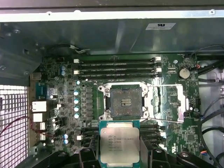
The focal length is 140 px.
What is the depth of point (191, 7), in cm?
11.7
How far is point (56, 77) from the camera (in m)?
0.258
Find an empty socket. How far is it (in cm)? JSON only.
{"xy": [125, 101], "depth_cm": 25.9}
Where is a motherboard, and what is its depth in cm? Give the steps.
Location: (189, 133)
Edges: (54, 106), (199, 104)
Size in the image = sqrt((199 - 54)^2 + (106 - 104)^2) = 145 px
True size ≈ 27.5 cm
Depth = focal length * true size / size in the image = 140 * 27.5 / 145 = 26.6 cm
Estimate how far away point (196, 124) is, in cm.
26.4
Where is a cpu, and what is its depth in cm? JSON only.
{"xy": [119, 140], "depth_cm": 15.0}
